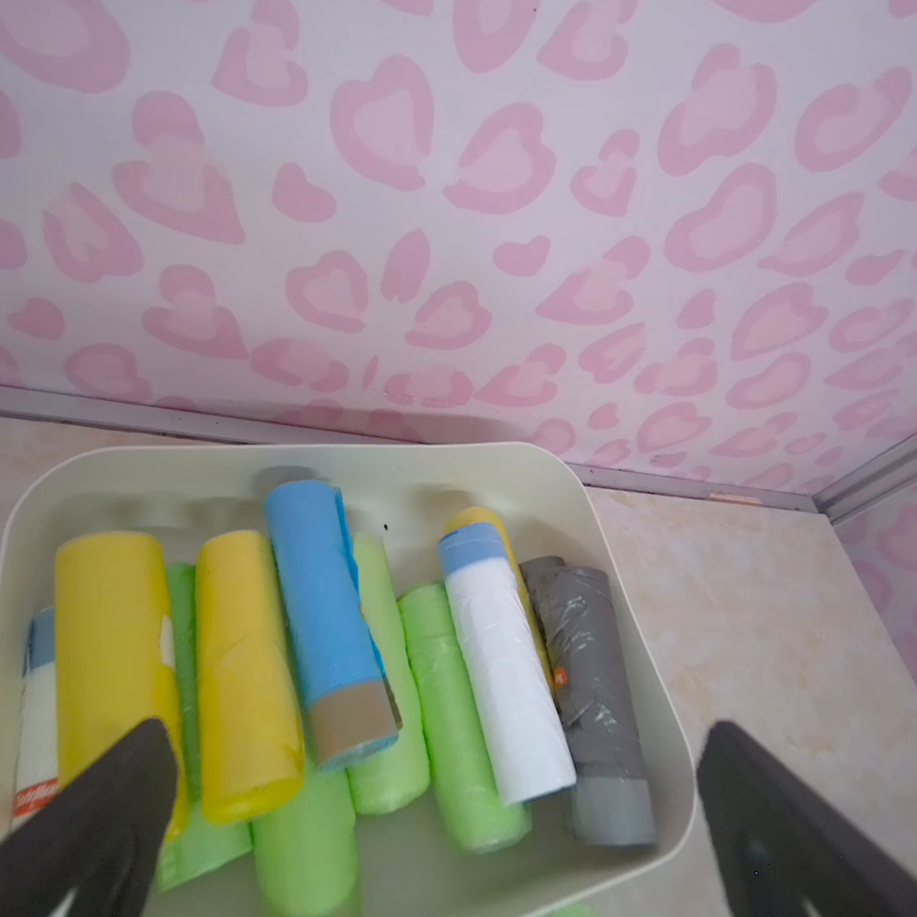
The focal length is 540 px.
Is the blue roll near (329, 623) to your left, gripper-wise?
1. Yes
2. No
1.
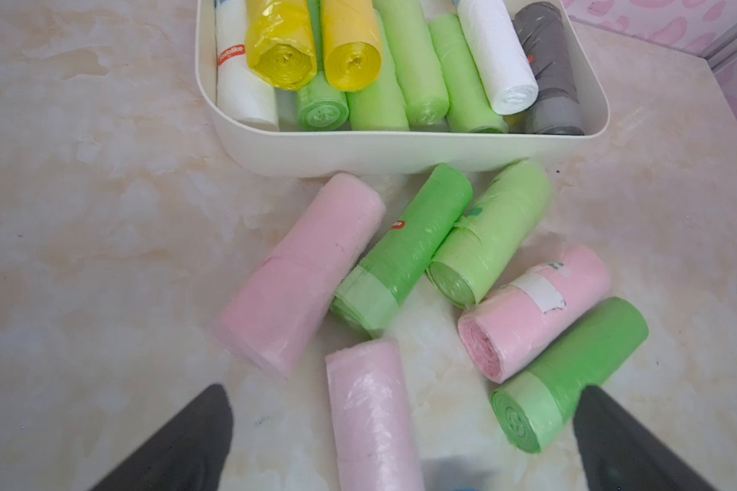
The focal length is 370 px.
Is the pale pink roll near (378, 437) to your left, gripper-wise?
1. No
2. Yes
2.
